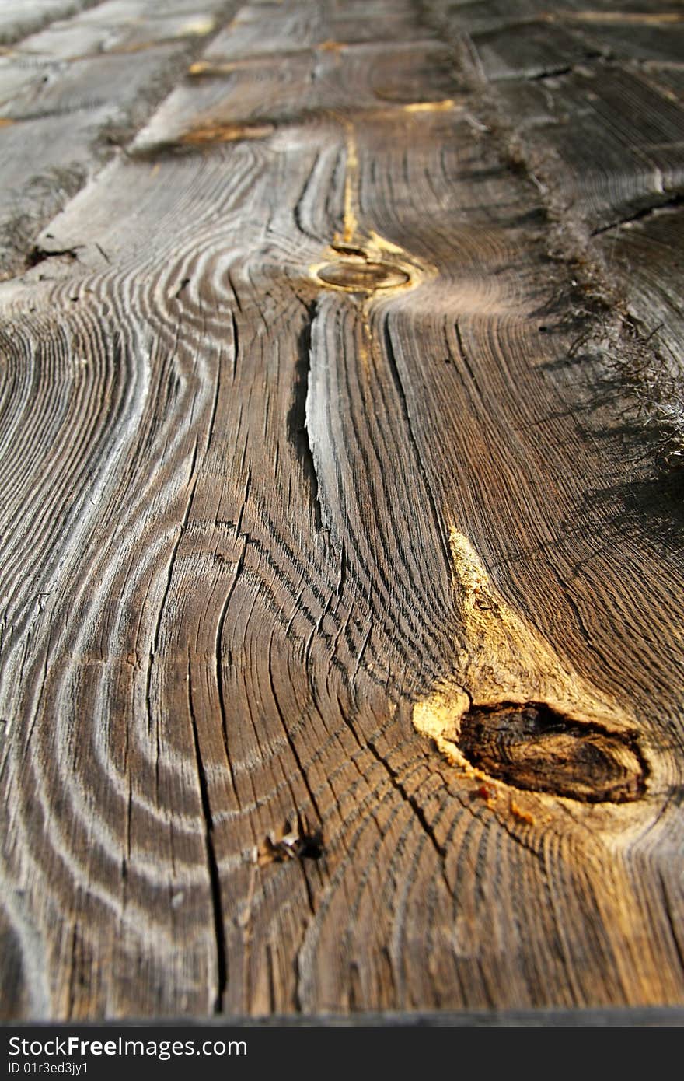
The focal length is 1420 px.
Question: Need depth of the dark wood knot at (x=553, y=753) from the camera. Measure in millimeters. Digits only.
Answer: 292

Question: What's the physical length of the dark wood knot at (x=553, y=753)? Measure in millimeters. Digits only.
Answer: 39

